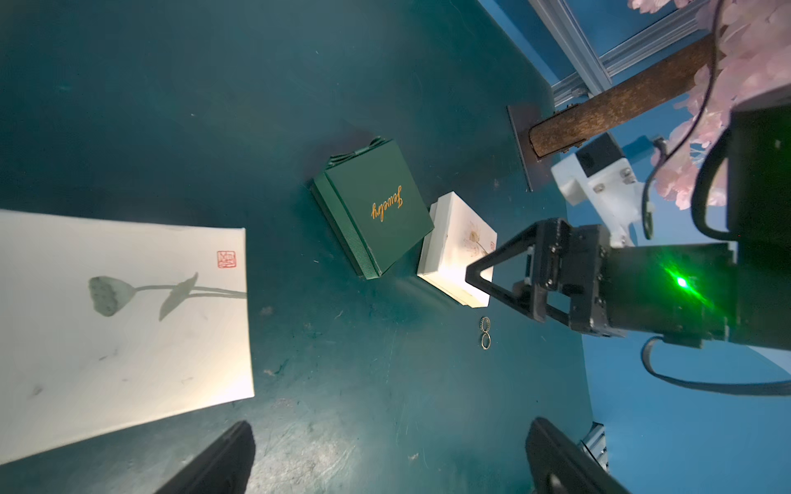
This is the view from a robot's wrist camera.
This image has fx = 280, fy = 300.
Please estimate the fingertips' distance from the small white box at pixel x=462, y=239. 215 millimeters
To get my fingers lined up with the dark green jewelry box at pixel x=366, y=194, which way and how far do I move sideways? Left by 19 millimeters
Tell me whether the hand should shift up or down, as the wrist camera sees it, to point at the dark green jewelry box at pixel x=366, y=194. Up
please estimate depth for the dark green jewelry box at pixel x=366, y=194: 214 millimeters
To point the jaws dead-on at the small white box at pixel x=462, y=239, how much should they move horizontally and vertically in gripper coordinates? Right by 74 millimeters and down by 21 millimeters
